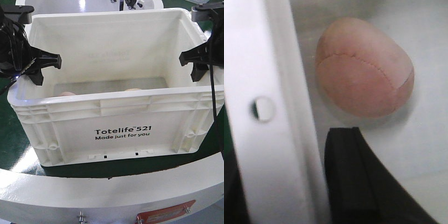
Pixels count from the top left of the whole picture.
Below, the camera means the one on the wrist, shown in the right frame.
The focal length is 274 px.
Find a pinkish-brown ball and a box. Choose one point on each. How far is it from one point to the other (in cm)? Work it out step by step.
Pinkish-brown ball: at (364, 69), depth ≈ 20.4 cm
Box: at (257, 69), depth ≈ 6.8 cm
Difference in the image plane ≈ 6.0 cm
Depth difference = 20.4 - 6.8 = 13.6 cm
Straight-line distance = sqrt(difference in the image plane^2 + depth difference^2) = sqrt(6.0^2 + 13.6^2) = 14.9 cm
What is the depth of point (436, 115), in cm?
28.6
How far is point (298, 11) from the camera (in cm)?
28.1
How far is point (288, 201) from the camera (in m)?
0.071
